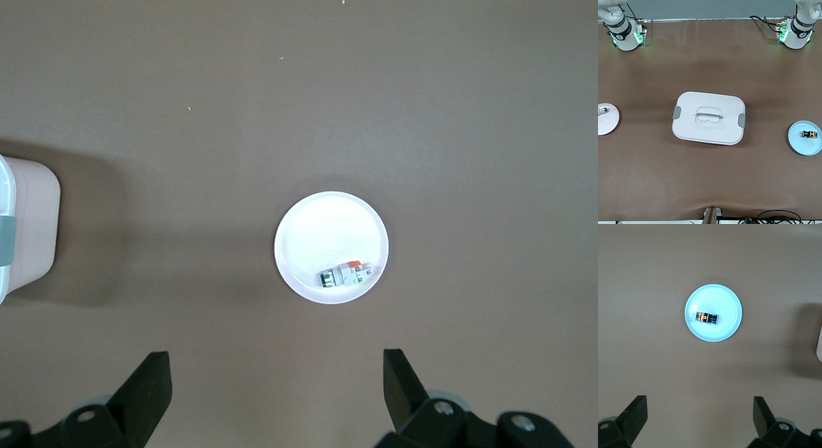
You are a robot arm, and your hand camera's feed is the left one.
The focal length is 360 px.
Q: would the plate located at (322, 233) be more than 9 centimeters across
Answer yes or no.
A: Yes.
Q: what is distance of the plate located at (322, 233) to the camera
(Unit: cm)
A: Roughly 59.6 centimeters.
